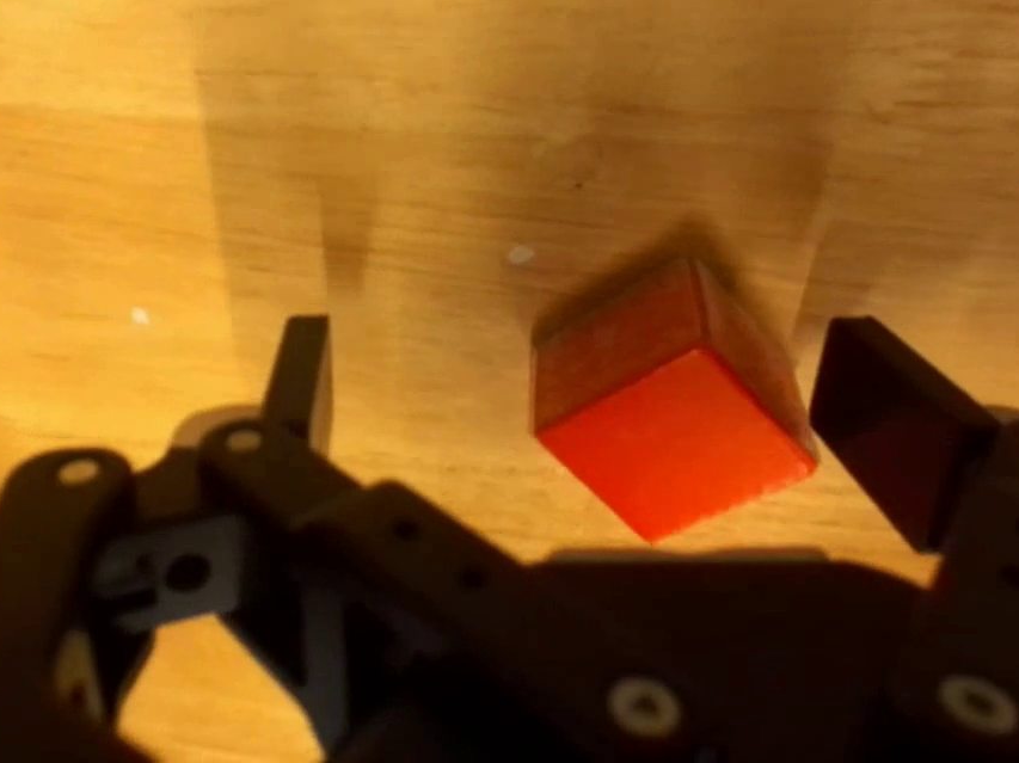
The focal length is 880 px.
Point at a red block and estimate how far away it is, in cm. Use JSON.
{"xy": [667, 400], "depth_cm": 13.8}
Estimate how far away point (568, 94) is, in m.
0.147
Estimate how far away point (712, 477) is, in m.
0.144
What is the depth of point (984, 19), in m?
0.133
